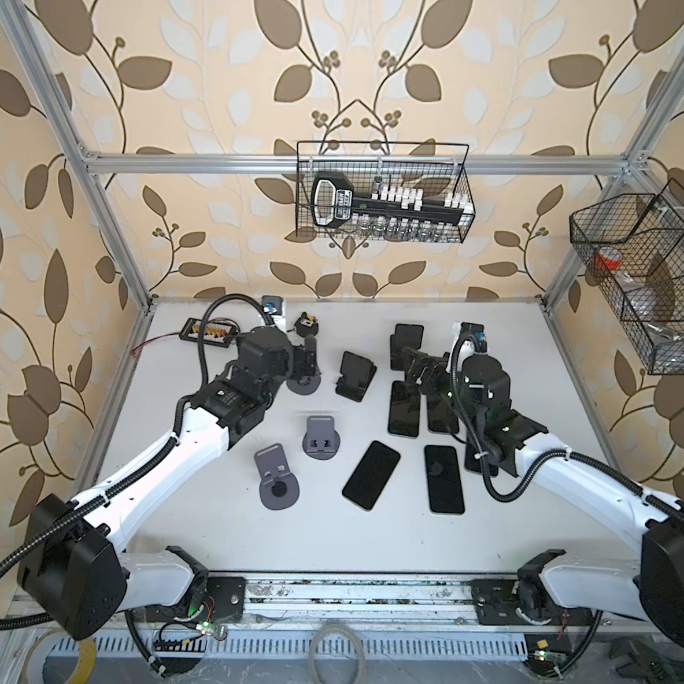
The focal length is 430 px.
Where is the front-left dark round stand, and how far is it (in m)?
(279, 488), 0.877 m
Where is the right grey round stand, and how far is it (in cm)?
(321, 441), 90.0 cm
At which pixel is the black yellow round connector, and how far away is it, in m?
(304, 320), 1.147 m
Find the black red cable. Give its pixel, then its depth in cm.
(161, 336), 114.9 cm
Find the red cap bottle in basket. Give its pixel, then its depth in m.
(610, 257), 0.893 m
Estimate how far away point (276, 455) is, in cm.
82.0
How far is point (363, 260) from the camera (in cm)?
115.6
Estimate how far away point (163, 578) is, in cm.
57.9
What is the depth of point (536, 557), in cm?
69.9
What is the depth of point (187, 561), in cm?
65.8
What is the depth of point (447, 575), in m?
0.783
